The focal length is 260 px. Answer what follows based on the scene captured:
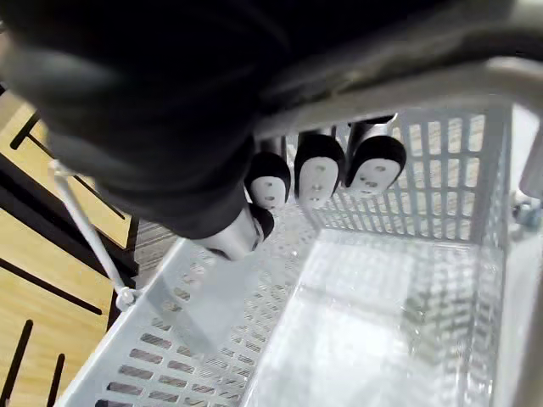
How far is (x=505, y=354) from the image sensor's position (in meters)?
0.115

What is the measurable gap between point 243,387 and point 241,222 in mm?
279

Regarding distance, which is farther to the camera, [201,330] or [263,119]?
[201,330]

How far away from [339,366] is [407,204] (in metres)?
0.186

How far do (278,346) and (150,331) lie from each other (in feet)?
0.550

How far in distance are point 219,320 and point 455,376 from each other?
231mm

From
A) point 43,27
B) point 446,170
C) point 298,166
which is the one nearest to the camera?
point 43,27

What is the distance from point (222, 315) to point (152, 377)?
7.4cm

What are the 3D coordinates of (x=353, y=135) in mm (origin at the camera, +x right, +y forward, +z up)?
(36, 105, 32)

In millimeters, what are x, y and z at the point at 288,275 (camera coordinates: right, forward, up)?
(28, 329, -80)

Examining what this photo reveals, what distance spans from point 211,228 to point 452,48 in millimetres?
71

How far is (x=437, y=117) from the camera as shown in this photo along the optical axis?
18.6 cm

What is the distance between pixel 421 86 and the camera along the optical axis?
48mm

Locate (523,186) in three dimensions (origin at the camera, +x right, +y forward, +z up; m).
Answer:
(0.142, 0.139, 0.015)

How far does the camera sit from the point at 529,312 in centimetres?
10.8

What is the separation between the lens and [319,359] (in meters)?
0.282

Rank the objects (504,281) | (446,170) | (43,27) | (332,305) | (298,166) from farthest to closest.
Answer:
1. (332,305)
2. (446,170)
3. (504,281)
4. (298,166)
5. (43,27)

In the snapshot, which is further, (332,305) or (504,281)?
(332,305)

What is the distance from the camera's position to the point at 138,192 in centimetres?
6.3

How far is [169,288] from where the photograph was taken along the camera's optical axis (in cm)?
20.4

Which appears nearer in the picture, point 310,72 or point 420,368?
point 310,72

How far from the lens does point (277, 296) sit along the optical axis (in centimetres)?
31.6

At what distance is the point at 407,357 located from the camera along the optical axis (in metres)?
0.252
